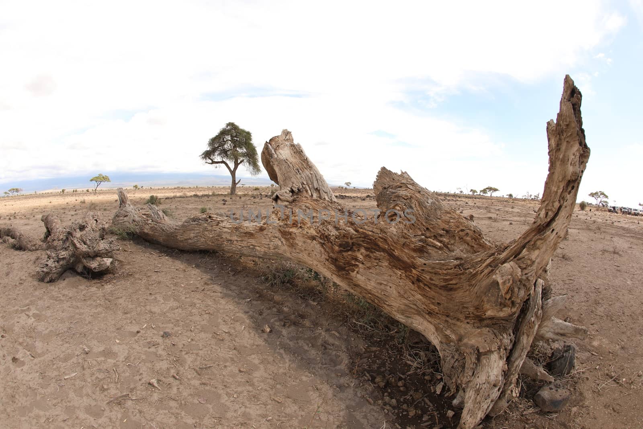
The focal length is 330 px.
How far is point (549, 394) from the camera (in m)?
3.051
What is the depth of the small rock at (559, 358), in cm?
344.9
